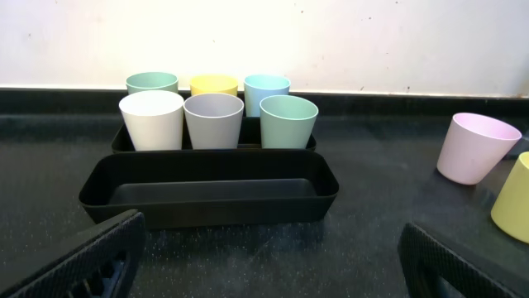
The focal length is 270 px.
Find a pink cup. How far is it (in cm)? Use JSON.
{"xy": [482, 137], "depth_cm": 32.6}
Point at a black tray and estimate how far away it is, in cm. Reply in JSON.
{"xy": [201, 187], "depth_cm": 32.9}
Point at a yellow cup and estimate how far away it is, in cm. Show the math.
Position in the image: (207, 82)
Edges: (190, 84), (237, 85)
Apparent span = √((237 - 190)² + (85 - 84)²) = 47 px
True span ≈ 7.0 cm
Distance = focal length · true span / apparent span = 270 · 7.0 / 47 = 40.2 cm
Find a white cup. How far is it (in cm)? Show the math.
Position in the image: (147, 132)
Edges: (125, 120), (182, 120)
Apparent span = 182 - 125 = 57 px
True span ≈ 6.6 cm
Distance = focal length · true span / apparent span = 270 · 6.6 / 57 = 31.3 cm
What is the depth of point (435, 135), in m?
0.502
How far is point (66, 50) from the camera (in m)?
0.429
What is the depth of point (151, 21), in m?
0.413
